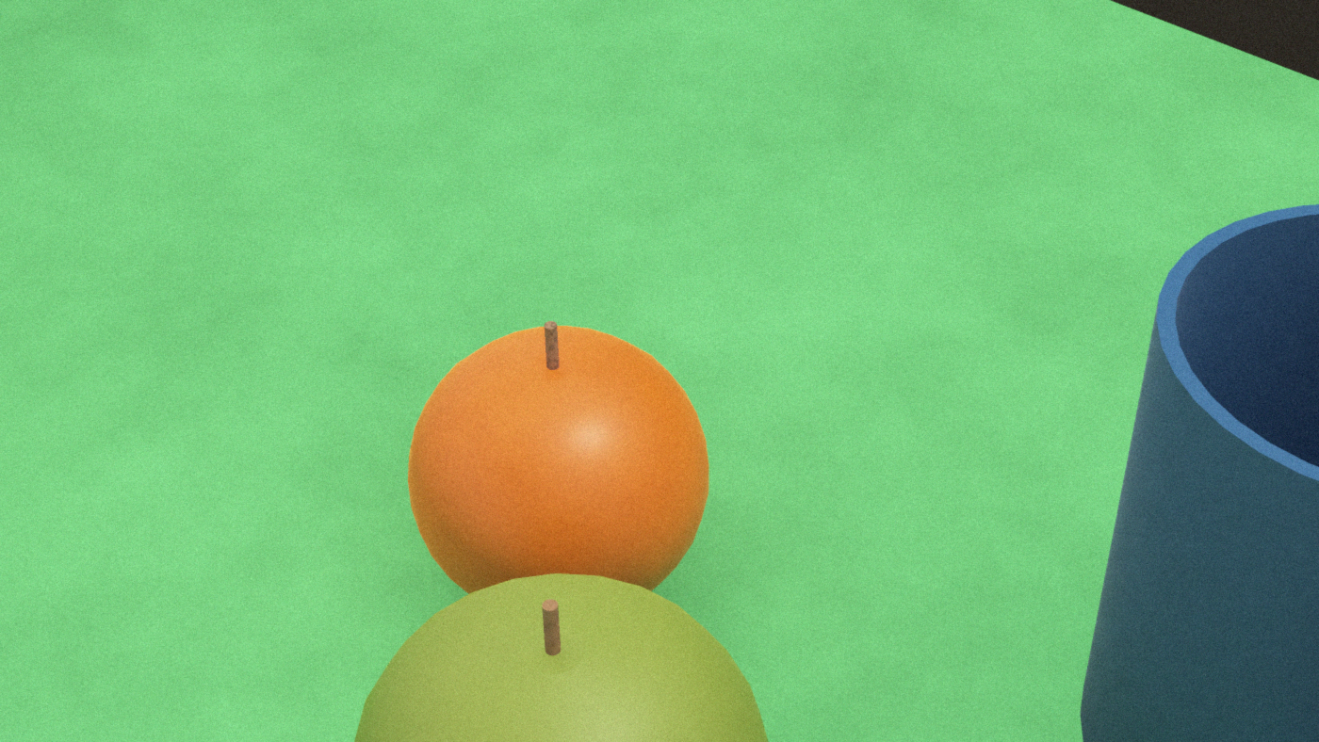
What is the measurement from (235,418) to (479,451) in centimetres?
10.6

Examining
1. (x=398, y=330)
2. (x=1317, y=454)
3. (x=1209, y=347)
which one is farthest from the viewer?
(x=398, y=330)

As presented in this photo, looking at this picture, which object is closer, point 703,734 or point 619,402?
point 703,734

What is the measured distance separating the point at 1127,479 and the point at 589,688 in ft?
0.344

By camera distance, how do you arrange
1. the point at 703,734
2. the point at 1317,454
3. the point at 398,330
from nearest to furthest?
the point at 703,734, the point at 1317,454, the point at 398,330

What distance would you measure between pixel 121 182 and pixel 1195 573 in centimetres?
32.9

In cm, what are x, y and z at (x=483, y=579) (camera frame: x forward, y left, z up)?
(37.5, 3.4, -4.1)

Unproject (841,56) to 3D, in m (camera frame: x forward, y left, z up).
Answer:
(0.577, -0.055, 0.094)

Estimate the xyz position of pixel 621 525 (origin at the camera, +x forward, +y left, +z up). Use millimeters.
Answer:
(367, 7, -30)

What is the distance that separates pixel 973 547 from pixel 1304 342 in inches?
3.48

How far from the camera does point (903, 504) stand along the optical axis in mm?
426

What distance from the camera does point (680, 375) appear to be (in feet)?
1.515

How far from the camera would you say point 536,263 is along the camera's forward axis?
498 mm

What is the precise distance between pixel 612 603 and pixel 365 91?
0.286m

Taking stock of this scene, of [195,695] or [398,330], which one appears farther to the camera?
[398,330]

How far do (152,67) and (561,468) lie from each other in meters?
0.274

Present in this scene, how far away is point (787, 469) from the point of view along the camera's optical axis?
1.429ft

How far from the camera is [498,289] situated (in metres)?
0.489

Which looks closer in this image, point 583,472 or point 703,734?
point 703,734

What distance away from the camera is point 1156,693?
13.25 inches

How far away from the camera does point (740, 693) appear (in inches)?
12.49

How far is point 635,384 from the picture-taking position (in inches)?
14.82

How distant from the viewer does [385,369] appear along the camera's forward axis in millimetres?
465
